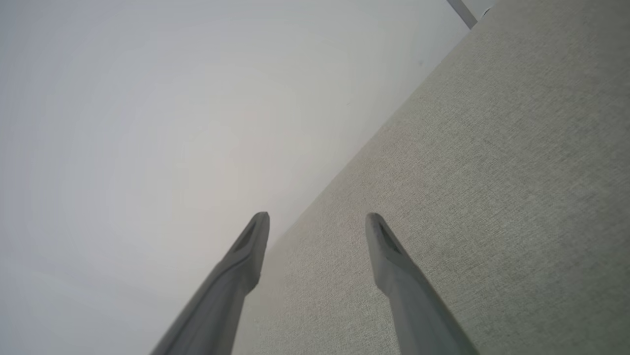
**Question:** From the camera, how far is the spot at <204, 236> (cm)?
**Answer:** It's about 75.1 centimeters away.

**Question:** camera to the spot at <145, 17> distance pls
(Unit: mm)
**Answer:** Around 437 millimeters.

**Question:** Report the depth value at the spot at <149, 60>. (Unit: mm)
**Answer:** Somewhere near 481 millimeters.

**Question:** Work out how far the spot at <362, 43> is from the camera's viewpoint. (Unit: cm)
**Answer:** Somewhere near 47.1 centimeters.

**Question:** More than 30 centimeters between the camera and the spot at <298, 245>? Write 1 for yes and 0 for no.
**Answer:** 1

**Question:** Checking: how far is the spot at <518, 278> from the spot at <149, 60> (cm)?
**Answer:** Roughly 63.7 centimeters in a straight line.

